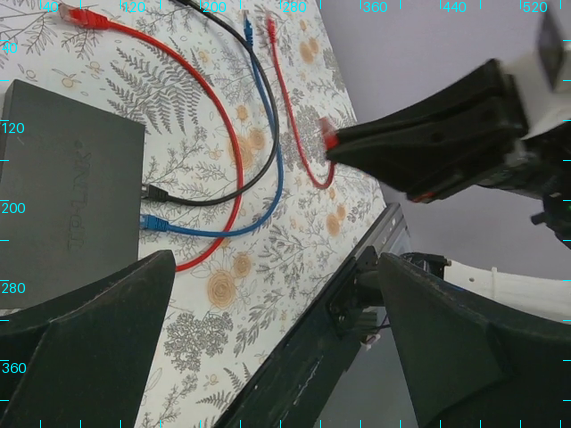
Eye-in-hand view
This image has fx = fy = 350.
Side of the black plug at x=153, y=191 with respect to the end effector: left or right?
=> left
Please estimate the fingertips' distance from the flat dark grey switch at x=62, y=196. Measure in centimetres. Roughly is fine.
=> 19 centimeters
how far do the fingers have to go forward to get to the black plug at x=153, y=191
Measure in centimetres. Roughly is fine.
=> 14 centimeters
